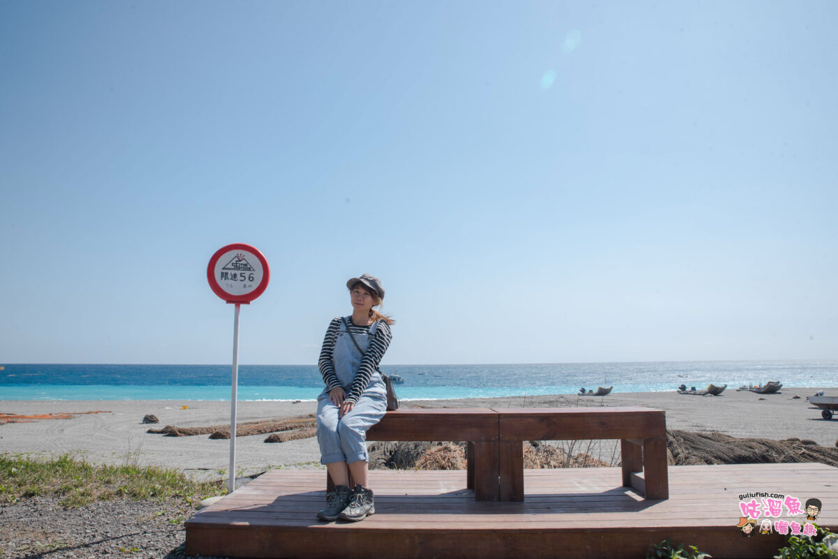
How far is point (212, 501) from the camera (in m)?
4.098
